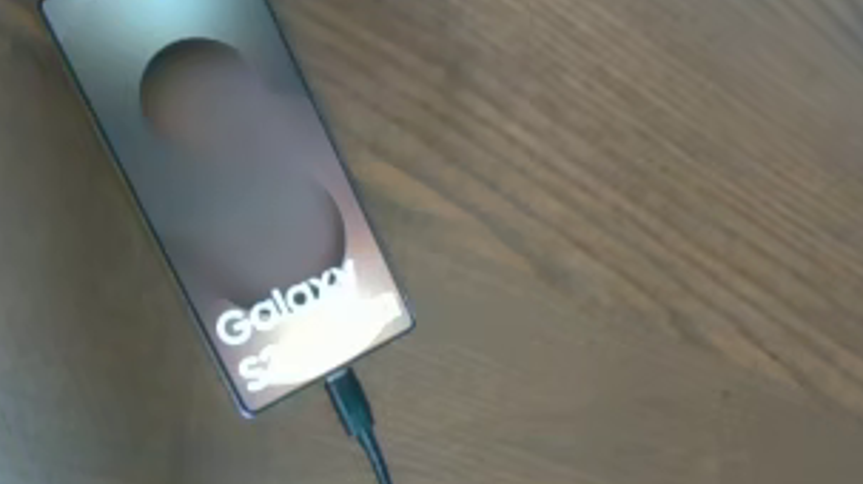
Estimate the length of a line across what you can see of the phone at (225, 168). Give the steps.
Real size ~ 7.5 cm
Opposite edges: (141, 209), (324, 122)
Size in pixels = sqrt((324 - 141)**2 + (209 - 122)**2) = 203 px
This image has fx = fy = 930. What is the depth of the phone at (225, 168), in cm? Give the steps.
Distance = focal length * real size / size in pixels = 930 * 7.5 / 203 = 34.4 cm
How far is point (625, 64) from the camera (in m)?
0.449
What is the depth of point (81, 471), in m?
0.318
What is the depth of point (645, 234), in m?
0.453
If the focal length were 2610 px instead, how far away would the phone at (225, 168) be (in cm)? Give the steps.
Distance = focal length * real size / size in pixels = 2610 * 7.5 / 203 = 96.4 cm
